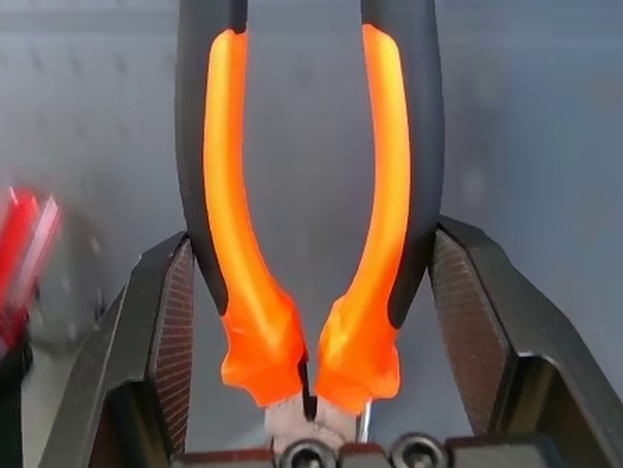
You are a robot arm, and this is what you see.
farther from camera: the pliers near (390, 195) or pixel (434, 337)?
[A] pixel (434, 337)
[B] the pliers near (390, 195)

A

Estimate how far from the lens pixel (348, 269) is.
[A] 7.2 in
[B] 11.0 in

A

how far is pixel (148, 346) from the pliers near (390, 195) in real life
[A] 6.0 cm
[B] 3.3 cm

A

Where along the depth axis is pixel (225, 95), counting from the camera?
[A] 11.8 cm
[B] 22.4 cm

A

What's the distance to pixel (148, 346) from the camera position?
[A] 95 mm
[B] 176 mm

A

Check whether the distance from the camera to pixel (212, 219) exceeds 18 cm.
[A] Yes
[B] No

B

